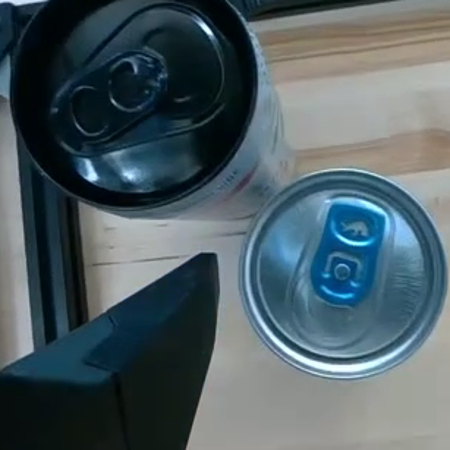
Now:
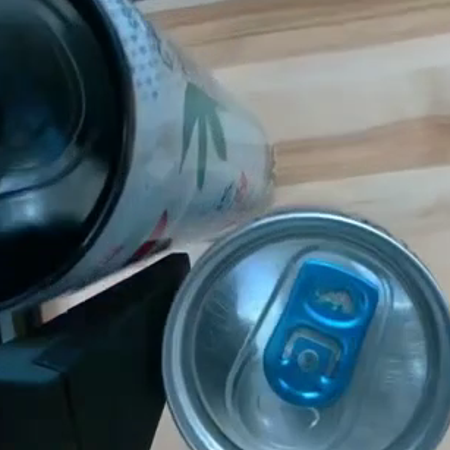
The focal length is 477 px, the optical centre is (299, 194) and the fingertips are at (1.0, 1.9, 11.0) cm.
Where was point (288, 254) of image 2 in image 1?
[324, 199]
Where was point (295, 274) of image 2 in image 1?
[329, 212]
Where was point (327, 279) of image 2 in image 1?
[350, 213]
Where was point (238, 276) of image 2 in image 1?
[295, 217]
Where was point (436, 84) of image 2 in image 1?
[430, 103]
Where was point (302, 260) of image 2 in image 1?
[334, 202]
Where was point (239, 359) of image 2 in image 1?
[293, 275]
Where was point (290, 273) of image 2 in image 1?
[326, 212]
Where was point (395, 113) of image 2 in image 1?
[396, 127]
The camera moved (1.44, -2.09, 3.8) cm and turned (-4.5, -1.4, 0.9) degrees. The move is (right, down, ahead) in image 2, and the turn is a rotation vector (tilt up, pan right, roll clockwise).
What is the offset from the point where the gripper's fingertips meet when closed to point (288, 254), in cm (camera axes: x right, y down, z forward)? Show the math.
Match in image 1: (324, 199)
Lens distortion: small
With the camera's turn undone = (324, 199) rotated by (4.5, 1.4, -0.9) degrees = (336, 161)
Disparity in y = 161 − 254 = -93 px
Pixels from centre = 161 − 194 = -33 px
Depth = (focal length × move down − pixels from centre × move ahead) ÷ disparity = (477 × (-2.09) − (-33) × 3.8) ÷ (-93) = (-996.93 − (-125.4)) ÷ (-93) = -871.53 ÷ (-93) = 9.4 cm
Right of the camera = (x − centre x) × depth ÷ focal length = (288 − 299) × 9.4 ÷ 477 = -0.2 cm
Down from the camera = (y − centre y) × depth ÷ focal length = (254 − 194) × 9.4 ÷ 477 = 1.2 cm
Offset = (right, down, depth) − fingertips = (-0.2, 1.2, 9.4) − (1.0, 1.9, 11.0) = (-1.2, -0.7, -1.6) cm
If I closed now, would that point be between the fingertips? maybe
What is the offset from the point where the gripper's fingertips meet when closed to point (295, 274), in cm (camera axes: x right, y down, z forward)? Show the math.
Match in image 1: (329, 212)
Lens distortion: small
With the camera's turn undone = (329, 212) rotated by (4.5, 1.4, -0.9) degrees = (341, 174)
Disparity in y = 174 − 274 = -100 px
Pixels from centre = 174 − 194 = -20 px
Depth = (focal length × move down − pixels from centre × move ahead) ÷ disparity = (477 × (-2.09) − (-20) × 3.8) ÷ (-100) = (-996.93 − (-76)) ÷ (-100) = -920.93 ÷ (-100) = 9.2 cm
Right of the camera = (x − centre x) × depth ÷ focal length = (295 − 299) × 9.2 ÷ 477 = -0.1 cm
Down from the camera = (y − centre y) × depth ÷ focal length = (274 − 194) × 9.2 ÷ 477 = 1.5 cm
Offset = (right, down, depth) − fingertips = (-0.1, 1.5, 9.2) − (1.0, 1.9, 11.0) = (-1.1, -0.4, -1.8) cm
If I closed now, would that point be between the fingertips? yes
